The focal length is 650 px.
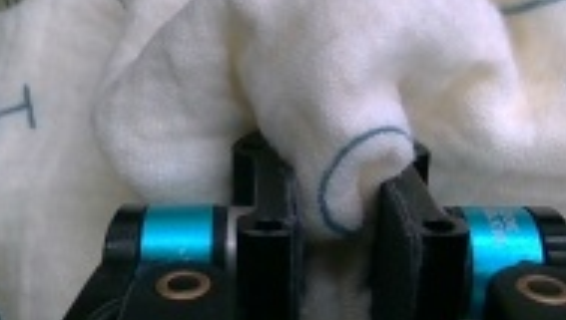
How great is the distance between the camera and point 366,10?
0.300 ft

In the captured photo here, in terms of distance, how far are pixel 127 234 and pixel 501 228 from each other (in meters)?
0.05

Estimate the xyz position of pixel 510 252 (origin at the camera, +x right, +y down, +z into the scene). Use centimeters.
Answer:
(2.8, 1.1, 8.1)

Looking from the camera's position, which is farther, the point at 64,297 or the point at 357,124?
the point at 64,297

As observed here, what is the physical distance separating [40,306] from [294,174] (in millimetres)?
54

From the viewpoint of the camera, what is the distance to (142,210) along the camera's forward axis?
0.283 feet

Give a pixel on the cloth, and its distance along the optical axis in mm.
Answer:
(375,16), 91 mm

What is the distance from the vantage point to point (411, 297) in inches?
3.10

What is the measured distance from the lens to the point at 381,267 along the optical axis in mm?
90

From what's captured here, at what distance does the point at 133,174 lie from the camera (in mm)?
103

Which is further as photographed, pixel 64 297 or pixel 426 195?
pixel 64 297

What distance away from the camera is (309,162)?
3.59 inches

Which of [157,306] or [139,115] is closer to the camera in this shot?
[157,306]

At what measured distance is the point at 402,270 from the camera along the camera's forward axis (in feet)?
0.26

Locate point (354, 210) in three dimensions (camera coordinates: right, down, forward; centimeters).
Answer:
(1.0, 0.7, 9.2)

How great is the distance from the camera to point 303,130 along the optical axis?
9.1 cm

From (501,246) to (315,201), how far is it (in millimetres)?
25

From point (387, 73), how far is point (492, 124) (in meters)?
0.02
